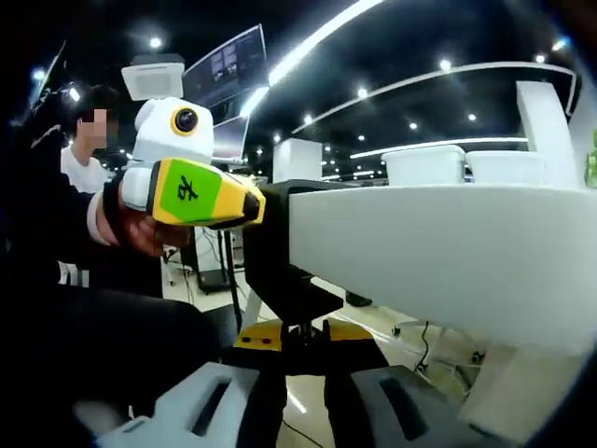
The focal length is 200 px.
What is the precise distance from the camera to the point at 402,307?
0.032 meters

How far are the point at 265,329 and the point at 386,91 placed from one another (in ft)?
11.946

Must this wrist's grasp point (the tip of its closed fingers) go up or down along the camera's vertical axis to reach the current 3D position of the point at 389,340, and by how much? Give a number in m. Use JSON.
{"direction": "down", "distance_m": 0.591}

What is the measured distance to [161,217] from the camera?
61mm

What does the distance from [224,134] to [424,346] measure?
1.503 m

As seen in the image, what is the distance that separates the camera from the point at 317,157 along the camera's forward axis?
208.63 inches

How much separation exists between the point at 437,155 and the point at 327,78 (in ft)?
9.512

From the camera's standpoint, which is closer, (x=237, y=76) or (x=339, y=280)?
(x=339, y=280)

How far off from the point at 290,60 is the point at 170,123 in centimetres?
265.0

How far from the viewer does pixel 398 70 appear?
2.061 meters

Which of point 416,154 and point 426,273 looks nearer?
point 426,273

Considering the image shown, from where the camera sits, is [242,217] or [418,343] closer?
[242,217]

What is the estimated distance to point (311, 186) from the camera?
2.84 inches

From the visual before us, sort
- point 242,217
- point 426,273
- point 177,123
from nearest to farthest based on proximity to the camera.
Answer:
point 426,273 < point 242,217 < point 177,123

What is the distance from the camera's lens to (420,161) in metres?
0.776

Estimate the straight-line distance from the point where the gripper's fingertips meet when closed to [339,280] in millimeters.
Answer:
92

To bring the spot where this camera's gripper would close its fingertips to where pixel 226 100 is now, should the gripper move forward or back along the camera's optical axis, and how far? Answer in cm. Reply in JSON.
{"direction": "forward", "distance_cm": 63.8}

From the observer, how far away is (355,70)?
7.630 ft

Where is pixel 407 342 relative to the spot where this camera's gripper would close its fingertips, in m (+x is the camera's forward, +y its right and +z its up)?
(0.721, 0.535, -0.592)

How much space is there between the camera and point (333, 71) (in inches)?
95.86

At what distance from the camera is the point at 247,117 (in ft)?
2.543

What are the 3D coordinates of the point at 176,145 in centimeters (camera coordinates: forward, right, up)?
(12.1, -10.4, 6.3)

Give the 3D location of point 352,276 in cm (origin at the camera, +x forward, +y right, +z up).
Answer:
(4.3, 1.0, -1.2)

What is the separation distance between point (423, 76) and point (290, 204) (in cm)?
332.9

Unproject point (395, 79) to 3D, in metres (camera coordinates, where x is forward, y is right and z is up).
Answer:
(2.294, 1.390, 2.332)

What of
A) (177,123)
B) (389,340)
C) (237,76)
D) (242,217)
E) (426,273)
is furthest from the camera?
(389,340)

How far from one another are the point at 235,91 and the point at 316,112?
359.4 centimetres
